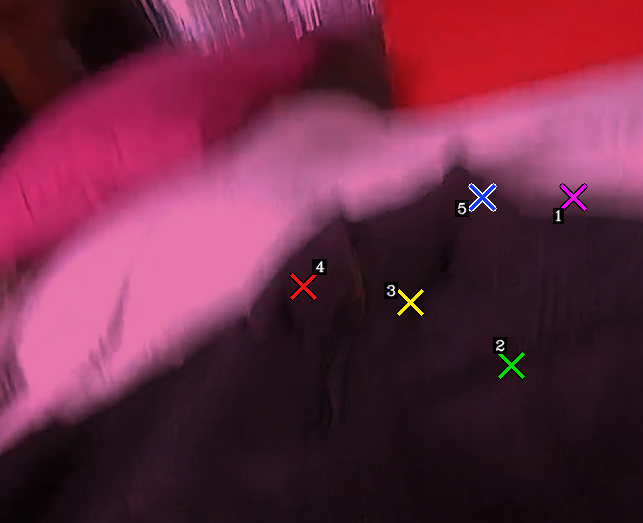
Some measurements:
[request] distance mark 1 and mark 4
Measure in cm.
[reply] around 13.8 cm
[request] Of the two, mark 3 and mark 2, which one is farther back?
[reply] mark 3
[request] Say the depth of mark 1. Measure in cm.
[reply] around 26.9 cm
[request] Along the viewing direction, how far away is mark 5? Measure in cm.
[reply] around 28.5 cm
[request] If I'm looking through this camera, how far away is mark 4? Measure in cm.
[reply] around 30.4 cm
